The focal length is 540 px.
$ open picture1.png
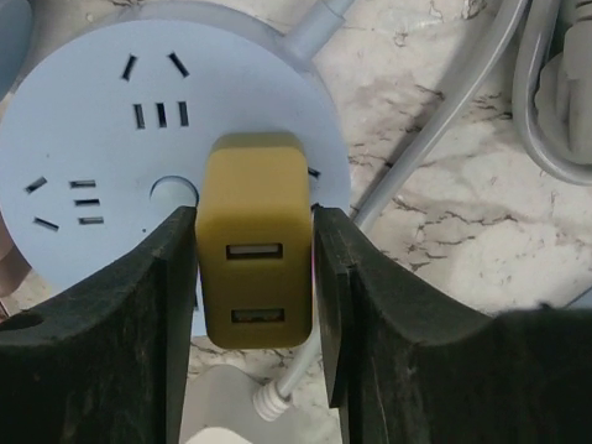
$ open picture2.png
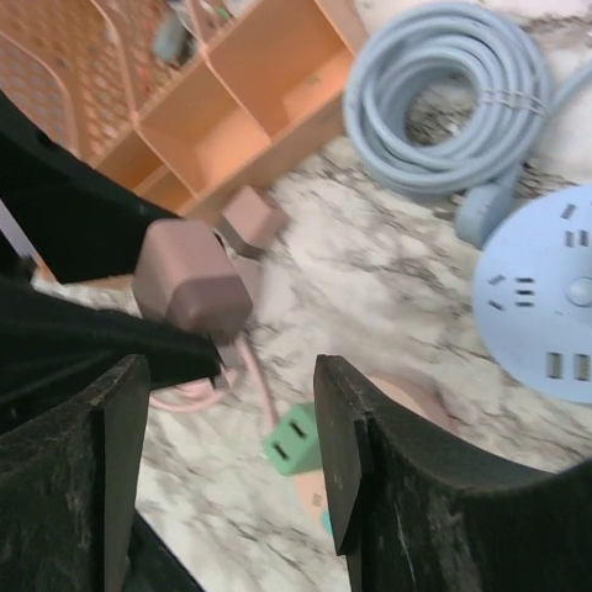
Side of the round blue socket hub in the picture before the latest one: left.
